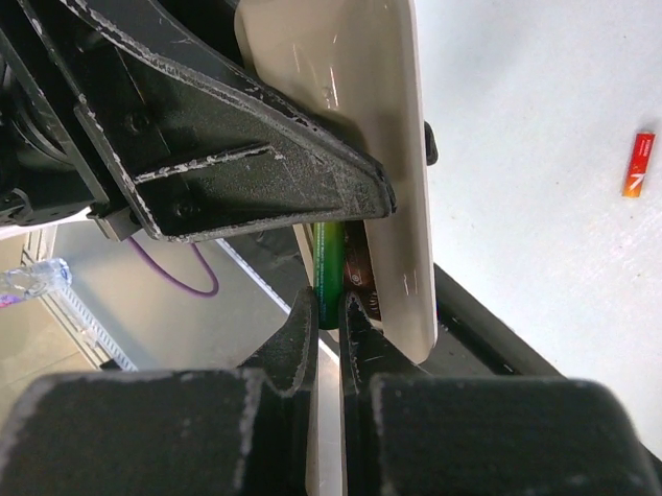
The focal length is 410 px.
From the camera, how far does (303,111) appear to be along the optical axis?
0.345ft

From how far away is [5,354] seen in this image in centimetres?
150.1

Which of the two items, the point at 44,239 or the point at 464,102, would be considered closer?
the point at 464,102

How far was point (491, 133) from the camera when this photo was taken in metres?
0.323

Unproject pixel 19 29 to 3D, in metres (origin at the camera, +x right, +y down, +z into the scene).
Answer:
(-0.089, -0.062, 0.117)

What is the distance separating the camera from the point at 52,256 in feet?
2.443

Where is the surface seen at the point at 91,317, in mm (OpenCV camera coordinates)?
(-430, 125, 728)

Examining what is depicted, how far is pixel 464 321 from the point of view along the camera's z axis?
376 mm

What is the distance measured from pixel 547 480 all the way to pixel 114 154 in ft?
0.437

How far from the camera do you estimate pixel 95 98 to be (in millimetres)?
119

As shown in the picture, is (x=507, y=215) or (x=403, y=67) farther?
(x=507, y=215)

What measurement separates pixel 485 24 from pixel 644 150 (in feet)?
0.474

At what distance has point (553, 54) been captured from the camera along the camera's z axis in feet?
0.945

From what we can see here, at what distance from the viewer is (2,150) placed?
17.8 centimetres

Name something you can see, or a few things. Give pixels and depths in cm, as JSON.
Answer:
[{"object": "red battery", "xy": [639, 165], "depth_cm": 27.3}, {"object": "green battery", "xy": [330, 264], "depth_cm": 13.1}, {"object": "remote control", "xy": [377, 123], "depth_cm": 10.3}]

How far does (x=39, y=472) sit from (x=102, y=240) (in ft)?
2.304

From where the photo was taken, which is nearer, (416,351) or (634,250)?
(416,351)

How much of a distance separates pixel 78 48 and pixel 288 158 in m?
0.068
